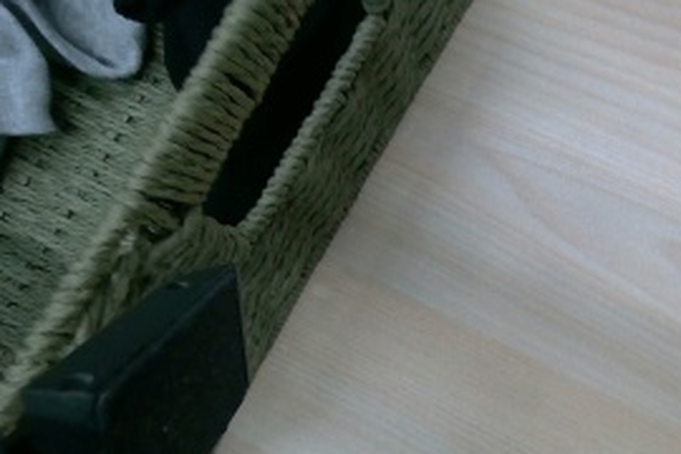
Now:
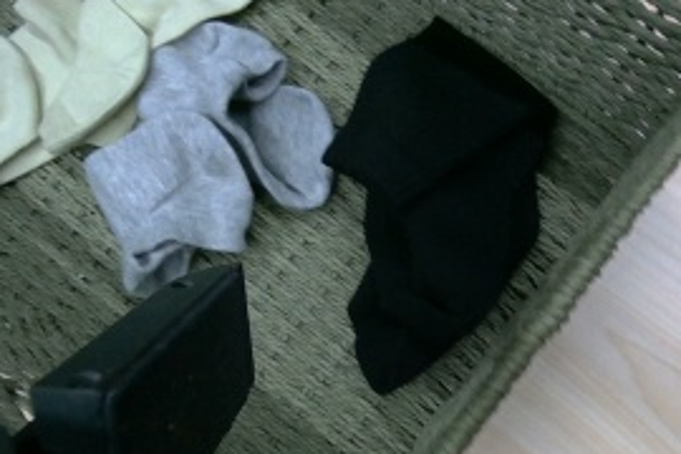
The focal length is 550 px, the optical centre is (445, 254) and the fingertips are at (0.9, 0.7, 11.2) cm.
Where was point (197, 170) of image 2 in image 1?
out of view
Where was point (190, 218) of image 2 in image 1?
out of view
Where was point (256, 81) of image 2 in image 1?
out of view
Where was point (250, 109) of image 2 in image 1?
out of view
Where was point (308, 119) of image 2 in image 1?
out of view
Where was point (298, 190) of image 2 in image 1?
[109, 61]
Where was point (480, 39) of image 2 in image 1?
out of view
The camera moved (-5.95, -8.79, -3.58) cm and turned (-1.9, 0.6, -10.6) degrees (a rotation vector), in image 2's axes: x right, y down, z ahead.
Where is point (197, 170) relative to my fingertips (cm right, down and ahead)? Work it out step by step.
Match in image 1: out of view, so can't triangulate
Depth by eye ≈ 26.1 cm
Right of the camera = (x − centre x) × depth / focal length = (197 − 445) × 26.1 / 550 = -11.8 cm
Down from the camera = (y − centre y) × depth / focal length = (170 − 254) × 26.1 / 550 = -4.0 cm
Offset = (right, down, depth) − fingertips = (-11.8, -4.0, 26.1) − (0.9, 0.7, 11.2) = (-12.7, -4.7, 14.9) cm
Between the fingers? no
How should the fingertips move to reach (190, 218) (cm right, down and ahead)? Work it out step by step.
Match in image 1: out of view, so can't triangulate
Depth by eye ≈ 25.6 cm
Right of the camera = (x − centre x) × depth / focal length = (190 − 445) × 25.6 / 550 = -11.9 cm
Down from the camera = (y − centre y) × depth / focal length = (218 − 254) × 25.6 / 550 = -1.7 cm
Offset = (right, down, depth) − fingertips = (-11.9, -1.7, 25.6) − (0.9, 0.7, 11.2) = (-12.8, -2.4, 14.4) cm
Between the fingers? no
